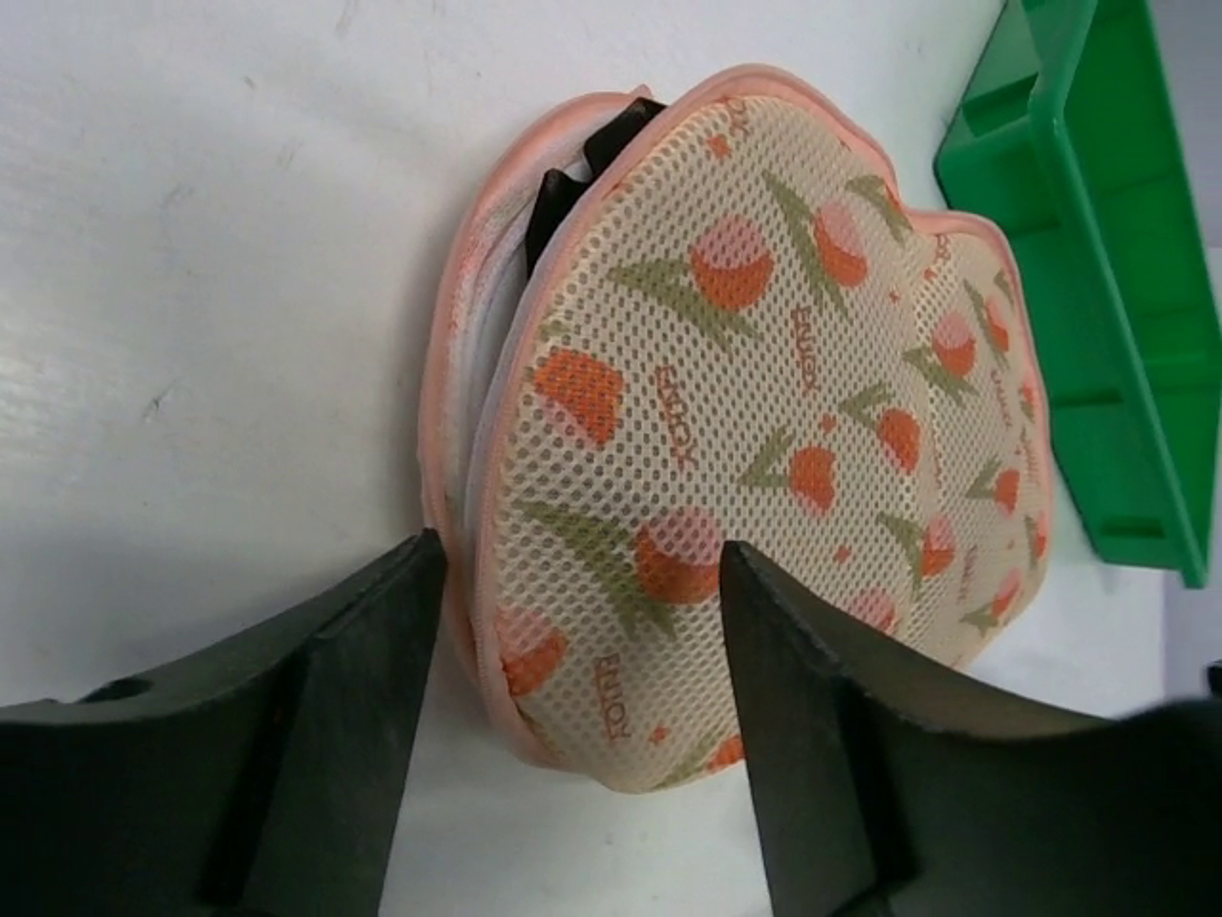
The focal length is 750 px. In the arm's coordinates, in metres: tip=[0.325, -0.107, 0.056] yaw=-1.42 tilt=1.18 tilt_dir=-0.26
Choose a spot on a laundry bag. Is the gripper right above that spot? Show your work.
Laundry bag: pixel (764, 383)
Spot straight below the gripper: (578, 552)
Gap right in the picture ~ 0.051 m
Gap up in the picture ~ 0.042 m
Picture right, in the arm's axes = (cos(yaw), sin(yaw)) = (cos(-1.42), sin(-1.42)) = (0.150, -0.989)
Picture up, in the arm's axes = (-sin(yaw), cos(yaw)) = (0.989, 0.150)
Move = gap right * picture right + gap up * picture up = 0.051 * (0.150, -0.989) + 0.042 * (0.989, 0.150) = (0.049, -0.044) m
New position = tip + move = (0.325, -0.107) + (0.049, -0.044) = (0.374, -0.151) m
Length of the move = sqrt(0.049**2 + (-0.044)**2) = 0.066 m
Lined up (within 0.02 m)? 0.066 >= 0.02, so no
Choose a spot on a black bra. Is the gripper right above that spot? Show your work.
Black bra: pixel (558, 201)
Spot straight below the gripper: (578, 552)
Gap right in the picture ~ -0.002 m
Gap up in the picture ~ 0.076 m
Picture right, in the arm's axes = (cos(yaw), sin(yaw)) = (cos(-1.42), sin(-1.42)) = (0.150, -0.989)
Picture up, in the arm's axes = (-sin(yaw), cos(yaw)) = (0.989, 0.150)
Move = gap right * picture right + gap up * picture up = -0.002 * (0.150, -0.989) + 0.076 * (0.989, 0.150) = (0.075, 0.013) m
New position = tip + move = (0.325, -0.107) + (0.075, 0.013) = (0.400, -0.094) m
Length of the move = sqrt(0.075**2 + 0.013**2) = 0.076 m
Lined up (within 0.02 m)? 0.076 >= 0.02, so no
